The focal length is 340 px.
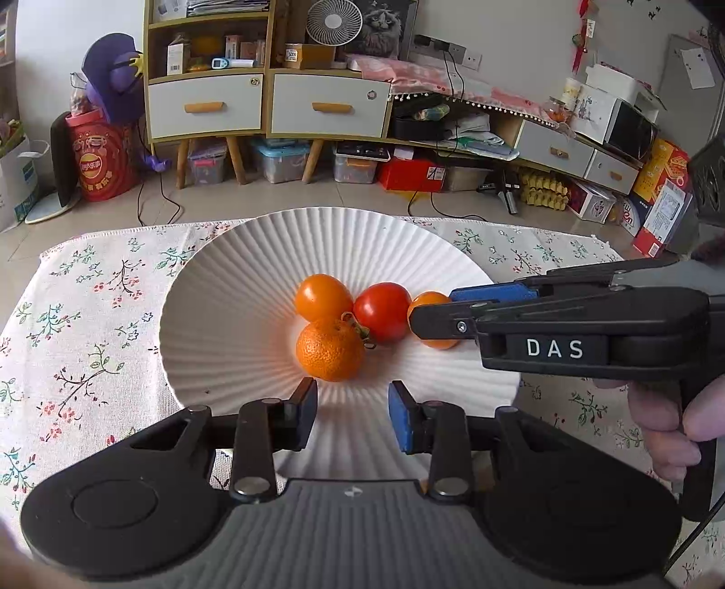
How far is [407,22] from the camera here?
900 millimetres

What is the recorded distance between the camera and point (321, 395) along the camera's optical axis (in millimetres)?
177

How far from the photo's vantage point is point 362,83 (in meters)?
0.86

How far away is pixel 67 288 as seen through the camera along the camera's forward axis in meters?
0.22

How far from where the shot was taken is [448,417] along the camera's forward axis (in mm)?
92

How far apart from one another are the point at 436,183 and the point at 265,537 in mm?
1268

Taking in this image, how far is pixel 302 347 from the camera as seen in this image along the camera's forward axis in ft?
0.57

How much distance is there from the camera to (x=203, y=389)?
0.14 metres

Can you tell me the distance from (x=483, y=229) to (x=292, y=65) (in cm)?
82.8

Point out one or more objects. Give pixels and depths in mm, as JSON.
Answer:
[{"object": "red tomato", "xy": [383, 311], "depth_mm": 198}, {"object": "floral tablecloth", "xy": [91, 326], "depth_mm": 196}, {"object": "mandarin", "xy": [330, 349], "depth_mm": 170}, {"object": "white ribbed plate", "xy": [236, 290], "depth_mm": 207}, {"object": "orange tomato", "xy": [323, 297], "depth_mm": 203}]

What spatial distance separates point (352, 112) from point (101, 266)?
923 mm

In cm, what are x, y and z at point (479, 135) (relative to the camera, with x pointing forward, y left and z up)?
(105.9, -46.8, 64.2)

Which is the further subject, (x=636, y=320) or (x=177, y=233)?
(x=177, y=233)

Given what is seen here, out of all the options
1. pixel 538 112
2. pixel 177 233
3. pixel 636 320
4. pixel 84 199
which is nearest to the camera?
pixel 636 320

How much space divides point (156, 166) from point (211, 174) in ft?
0.66

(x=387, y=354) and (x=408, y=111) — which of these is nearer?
(x=387, y=354)

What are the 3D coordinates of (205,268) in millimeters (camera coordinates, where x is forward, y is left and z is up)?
(201, 94, 26)

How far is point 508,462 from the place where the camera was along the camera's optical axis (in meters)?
0.07
